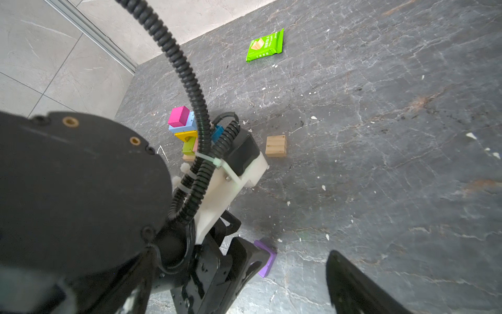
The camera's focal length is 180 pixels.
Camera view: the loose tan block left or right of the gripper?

right

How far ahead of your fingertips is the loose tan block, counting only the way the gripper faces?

18.8cm

